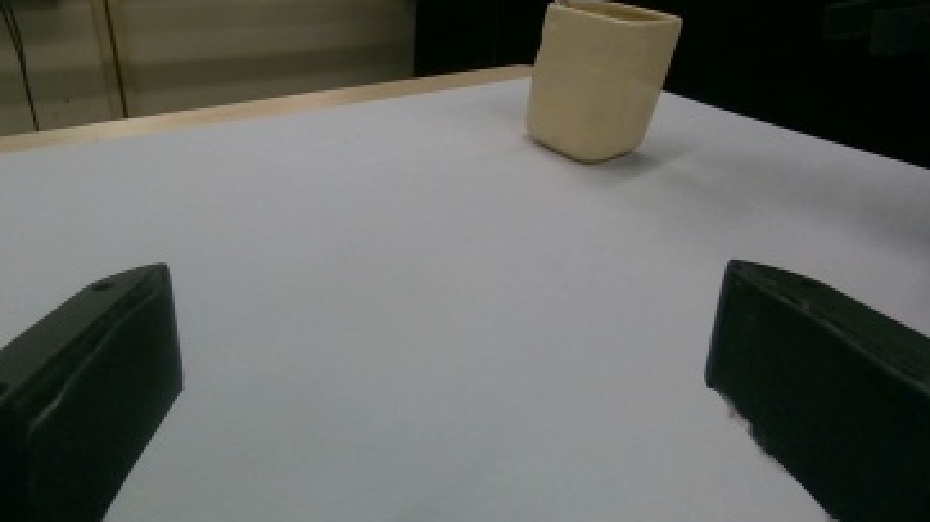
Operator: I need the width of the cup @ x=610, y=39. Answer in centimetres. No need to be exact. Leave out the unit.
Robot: 10
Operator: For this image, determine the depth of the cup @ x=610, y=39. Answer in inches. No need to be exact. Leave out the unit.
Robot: 16
